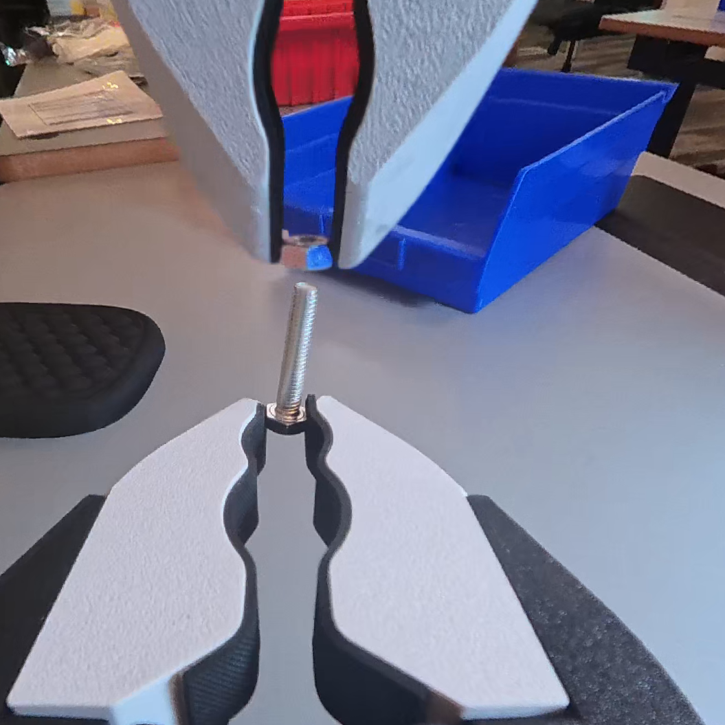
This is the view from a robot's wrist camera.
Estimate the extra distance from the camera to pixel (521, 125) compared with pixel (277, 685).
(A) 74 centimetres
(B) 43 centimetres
(B) 43 centimetres
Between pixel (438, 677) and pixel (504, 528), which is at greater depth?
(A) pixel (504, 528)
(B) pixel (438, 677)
(A) pixel (504, 528)
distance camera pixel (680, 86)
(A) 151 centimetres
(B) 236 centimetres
(B) 236 centimetres
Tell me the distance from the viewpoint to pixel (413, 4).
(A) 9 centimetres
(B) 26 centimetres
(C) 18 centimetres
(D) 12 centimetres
(A) 9 centimetres
